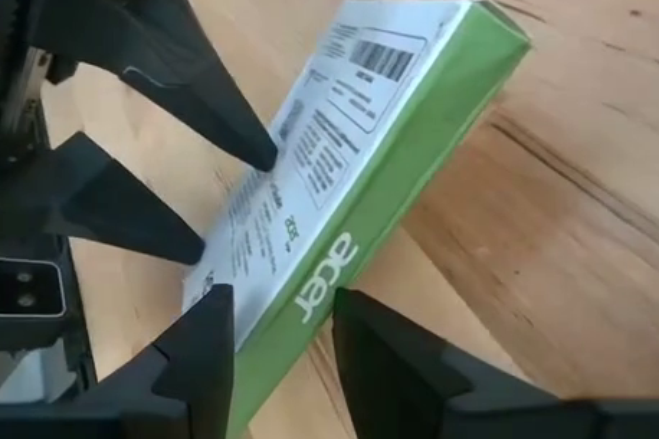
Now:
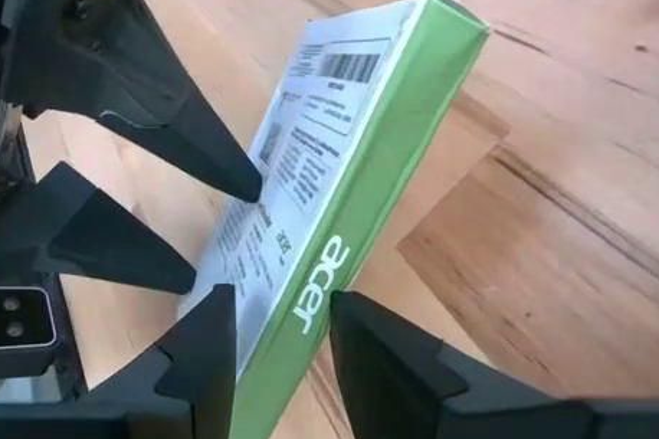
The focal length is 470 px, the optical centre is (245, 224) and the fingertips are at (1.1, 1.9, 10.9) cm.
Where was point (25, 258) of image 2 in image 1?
[38, 220]
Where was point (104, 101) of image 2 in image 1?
[129, 57]
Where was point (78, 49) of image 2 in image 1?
out of view
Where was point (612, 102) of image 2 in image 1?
[606, 66]
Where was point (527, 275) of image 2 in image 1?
[517, 234]
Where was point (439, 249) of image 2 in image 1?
[434, 214]
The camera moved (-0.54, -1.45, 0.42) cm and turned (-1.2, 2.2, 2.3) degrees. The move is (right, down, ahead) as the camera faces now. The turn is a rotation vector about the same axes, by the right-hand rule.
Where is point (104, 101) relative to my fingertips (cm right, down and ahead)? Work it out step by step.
In image 1: (129, 57)
Lens distortion: small
Corrected for the turn = (129, 57) rotated by (1.2, -2.2, -2.3) degrees = (102, 49)
Shift in y = 49 − 101 = -52 px
Pixels from centre = 49 − 224 = -175 px
Depth = (focal length × move down − pixels from centre × move ahead) ÷ shift = (470 × (-1.45) − (-175) × 0.42) ÷ (-52) = (-681.5 − (-73.5)) ÷ (-52) = -608 ÷ (-52) = 11.7 cm
Right of the camera = (x − centre x) × depth ÷ focal length = (104 − 245) × 11.7 ÷ 470 = -3.5 cm
Down from the camera = (y − centre y) × depth ÷ focal length = (101 − 224) × 11.7 ÷ 470 = -3.1 cm
From the fingertips = (right, down, depth) − fingertips = (-3.5, -3.1, 11.7) − (1.1, 1.9, 10.9) = (-4.6, -5.0, 0.8) cm
Between the fingers? no
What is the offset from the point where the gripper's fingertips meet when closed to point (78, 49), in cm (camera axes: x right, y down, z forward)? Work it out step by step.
In image 1: out of view, so can't triangulate
Depth by eye ≈ 11.5 cm
Right of the camera = (x − centre x) × depth ÷ focal length = (78 − 245) × 11.5 ÷ 470 = -4.1 cm
Down from the camera = (y − centre y) × depth ÷ focal length = (49 − 224) × 11.5 ÷ 470 = -4.3 cm
From the fingertips = (right, down, depth) − fingertips = (-4.1, -4.3, 11.5) − (1.1, 1.9, 10.9) = (-5.2, -6.2, 0.6) cm
Between the fingers? no
